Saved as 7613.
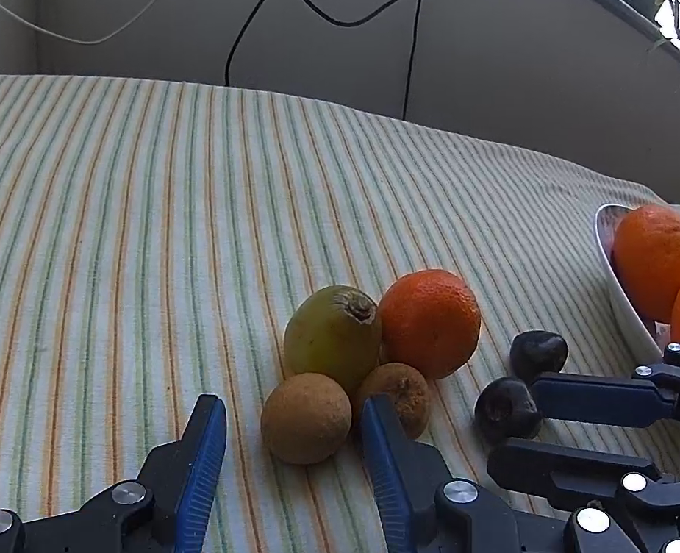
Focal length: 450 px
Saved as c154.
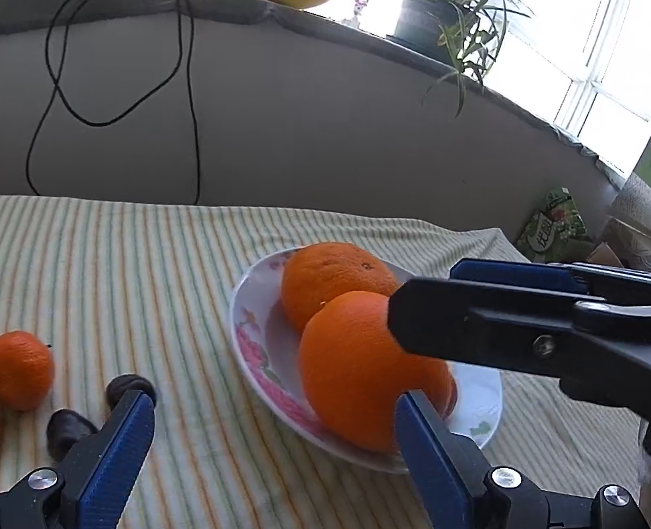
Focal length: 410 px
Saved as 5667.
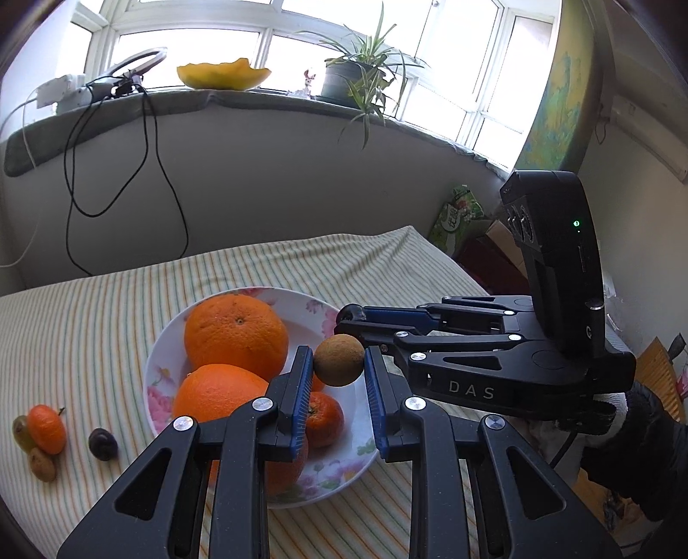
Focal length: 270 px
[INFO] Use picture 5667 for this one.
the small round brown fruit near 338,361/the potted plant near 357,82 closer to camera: small round brown fruit
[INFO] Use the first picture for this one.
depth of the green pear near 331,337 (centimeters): 13.2
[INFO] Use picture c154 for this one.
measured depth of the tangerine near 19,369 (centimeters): 13.8
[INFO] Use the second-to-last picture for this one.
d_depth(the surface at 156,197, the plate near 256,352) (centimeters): 31.8
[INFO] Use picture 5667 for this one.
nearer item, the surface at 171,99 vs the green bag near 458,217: surface at 171,99
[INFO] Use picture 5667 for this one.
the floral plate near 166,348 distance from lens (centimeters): 15.8
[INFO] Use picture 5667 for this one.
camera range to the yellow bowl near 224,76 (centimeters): 30.3
